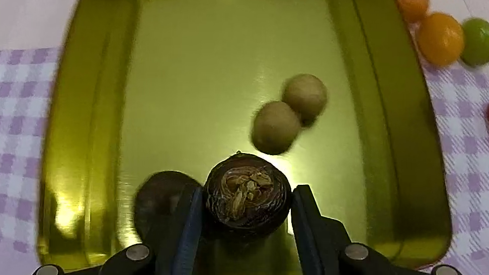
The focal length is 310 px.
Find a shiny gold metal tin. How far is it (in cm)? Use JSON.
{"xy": [206, 4], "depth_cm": 20.1}
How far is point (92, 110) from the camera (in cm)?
16.2
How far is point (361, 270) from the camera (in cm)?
6.9
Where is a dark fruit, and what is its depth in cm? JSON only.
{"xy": [248, 195], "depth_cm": 11.4}
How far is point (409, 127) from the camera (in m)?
0.145
